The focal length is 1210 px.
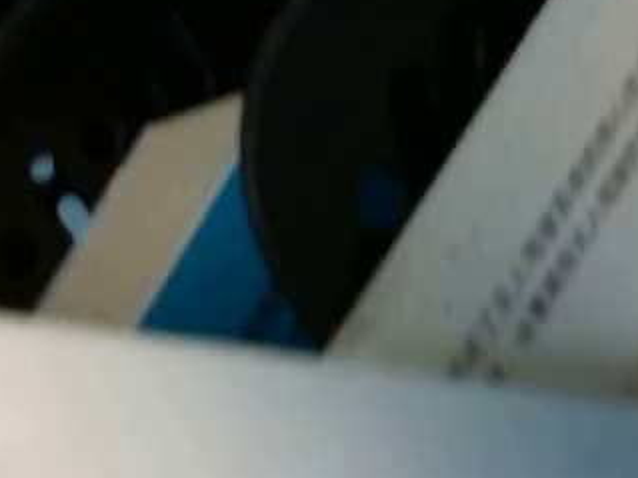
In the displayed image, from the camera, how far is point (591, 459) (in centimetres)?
10.3

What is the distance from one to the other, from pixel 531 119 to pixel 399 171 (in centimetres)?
2.2

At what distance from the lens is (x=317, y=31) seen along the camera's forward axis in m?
0.141

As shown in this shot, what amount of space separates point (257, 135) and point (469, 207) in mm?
25

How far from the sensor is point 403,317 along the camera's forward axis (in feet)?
0.396

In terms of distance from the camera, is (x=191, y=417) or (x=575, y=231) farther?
(x=575, y=231)

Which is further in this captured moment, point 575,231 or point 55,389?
point 575,231

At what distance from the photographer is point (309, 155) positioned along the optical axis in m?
0.138

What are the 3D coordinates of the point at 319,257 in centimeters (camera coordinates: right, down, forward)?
(0.0, 0.2, 13.6)

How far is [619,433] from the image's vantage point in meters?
0.104

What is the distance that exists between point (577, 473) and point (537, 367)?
0.023 metres

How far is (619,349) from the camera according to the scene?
129mm

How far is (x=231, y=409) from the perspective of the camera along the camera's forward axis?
0.307 ft

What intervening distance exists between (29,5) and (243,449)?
0.440ft

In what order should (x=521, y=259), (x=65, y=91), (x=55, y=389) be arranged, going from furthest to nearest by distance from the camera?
(x=65, y=91) → (x=521, y=259) → (x=55, y=389)

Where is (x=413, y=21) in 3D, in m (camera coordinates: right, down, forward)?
(0.012, -0.027, 0.151)

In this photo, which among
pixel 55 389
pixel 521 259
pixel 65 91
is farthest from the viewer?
pixel 65 91

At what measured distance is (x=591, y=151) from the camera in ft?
0.430

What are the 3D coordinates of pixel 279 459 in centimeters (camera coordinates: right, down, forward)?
(-0.3, 1.7, 9.4)

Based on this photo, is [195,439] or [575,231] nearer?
[195,439]

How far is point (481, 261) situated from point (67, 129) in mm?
108

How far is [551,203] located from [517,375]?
0.019 m

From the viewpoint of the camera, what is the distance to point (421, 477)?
0.325 feet
